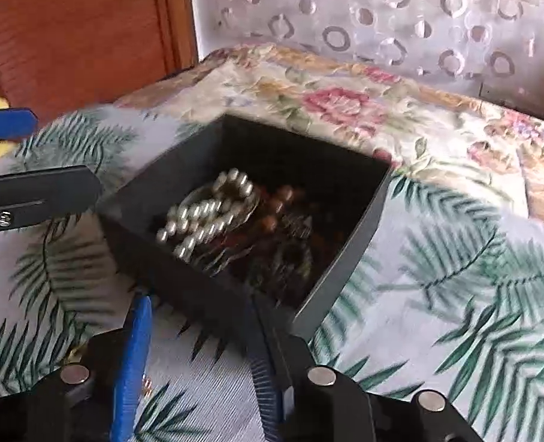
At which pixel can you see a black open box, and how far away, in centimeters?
[350, 242], 16.8 centimeters

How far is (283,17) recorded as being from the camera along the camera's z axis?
1877 millimetres

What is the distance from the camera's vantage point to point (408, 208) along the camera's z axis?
269 millimetres

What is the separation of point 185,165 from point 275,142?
6.3 centimetres

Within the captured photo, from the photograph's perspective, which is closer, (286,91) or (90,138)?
(90,138)

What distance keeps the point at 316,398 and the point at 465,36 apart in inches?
79.70

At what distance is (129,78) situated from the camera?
3.598 ft

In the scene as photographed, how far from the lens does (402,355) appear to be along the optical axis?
7.17 inches

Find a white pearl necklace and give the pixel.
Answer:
(209, 212)

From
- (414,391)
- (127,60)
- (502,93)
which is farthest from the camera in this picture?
(502,93)

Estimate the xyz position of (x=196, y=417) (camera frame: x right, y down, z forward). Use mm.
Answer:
(-32, 94, 156)

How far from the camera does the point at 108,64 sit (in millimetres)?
995

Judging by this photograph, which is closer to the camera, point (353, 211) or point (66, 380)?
point (66, 380)

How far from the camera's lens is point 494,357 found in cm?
17.6

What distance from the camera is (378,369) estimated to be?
0.579 feet

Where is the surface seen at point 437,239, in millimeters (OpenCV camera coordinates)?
(120, 13, 246)

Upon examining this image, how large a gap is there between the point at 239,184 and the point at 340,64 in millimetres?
1192

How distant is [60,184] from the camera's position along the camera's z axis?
4.39 inches

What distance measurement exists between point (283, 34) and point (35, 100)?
5.099ft
